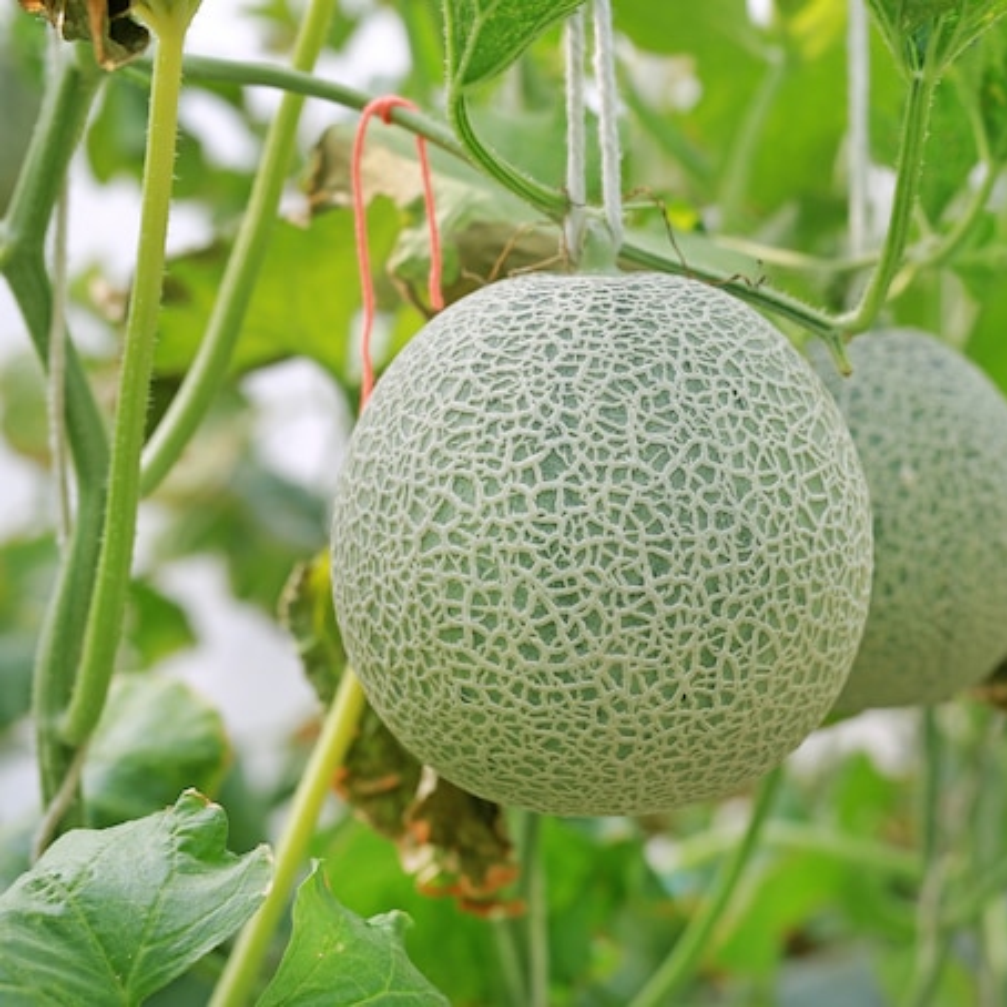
The real width of the red string at (360, 231) is roughly 24 mm.
Weighing the red string at (360, 231) against the grey-green melon at (602, 546) for camera distance, the nearer is the grey-green melon.
The grey-green melon at (602, 546) has a width of 136 mm.
The estimate for the length of the plant stem at (544, 202) is 196 mm.
